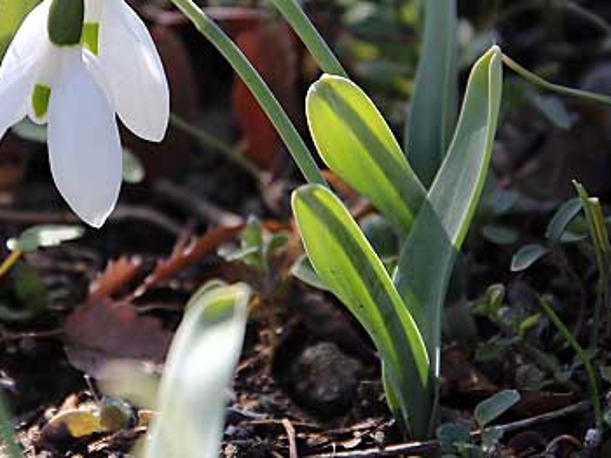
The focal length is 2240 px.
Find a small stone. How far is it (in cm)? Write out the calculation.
Position in the image: (325, 380)
Endpoints: (318, 343), (334, 416)
Apparent size = √((334 - 318)² + (416 - 343)²) = 75 px
Real size ≈ 1.1 cm
Depth = focal length × real size / apparent size = 2240 × 1.1 / 75 = 32.9 cm
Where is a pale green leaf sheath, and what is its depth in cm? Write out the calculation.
Position in the image: (367, 299)
Endpoints: (306, 186), (428, 425)
Apparent size = √((428 - 306)² + (425 - 186)²) = 268 px
Real size ≈ 3.5 cm
Depth = focal length × real size / apparent size = 2240 × 3.5 / 268 = 29.3 cm
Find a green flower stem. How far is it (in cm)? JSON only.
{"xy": [189, 9], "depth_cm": 28.7}
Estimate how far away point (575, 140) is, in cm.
38.0
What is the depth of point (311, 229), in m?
0.28
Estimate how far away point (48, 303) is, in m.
0.35
